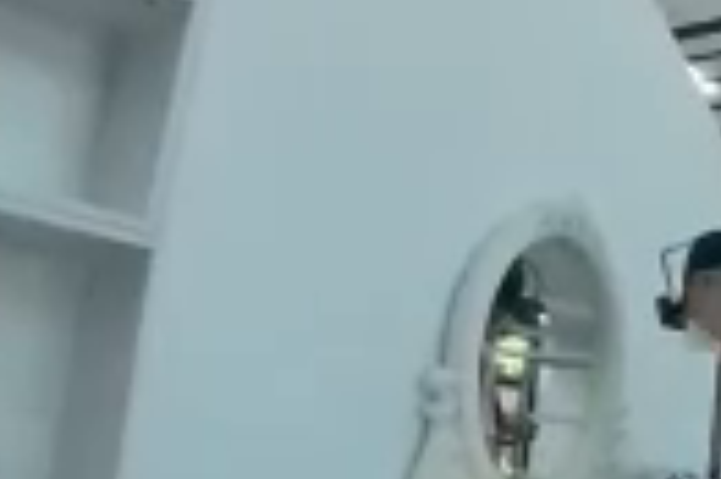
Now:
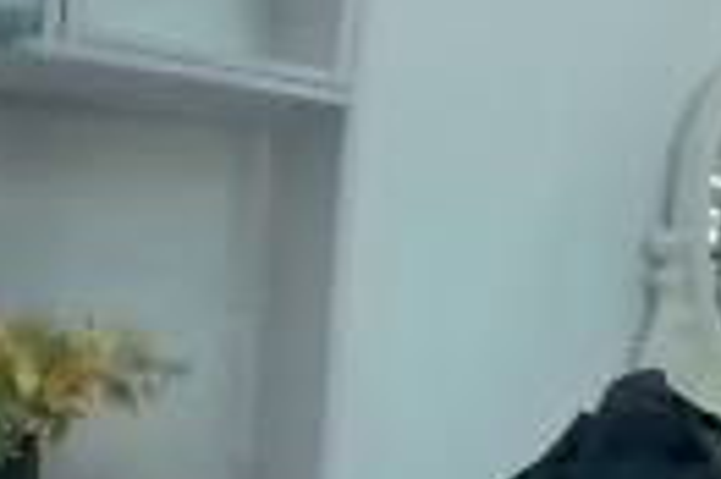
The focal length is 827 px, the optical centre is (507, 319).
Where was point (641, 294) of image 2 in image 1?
[416, 424]
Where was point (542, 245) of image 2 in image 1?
[323, 378]
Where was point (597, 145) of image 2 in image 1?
[380, 291]
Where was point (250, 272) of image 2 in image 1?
[53, 387]
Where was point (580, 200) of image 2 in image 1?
[361, 340]
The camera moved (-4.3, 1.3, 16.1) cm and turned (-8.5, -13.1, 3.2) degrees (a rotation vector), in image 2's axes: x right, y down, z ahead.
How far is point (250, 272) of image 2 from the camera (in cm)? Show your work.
Match in image 1: (53, 387)
Lens distortion: too large to triangulate
Depth ≈ 101.9 cm
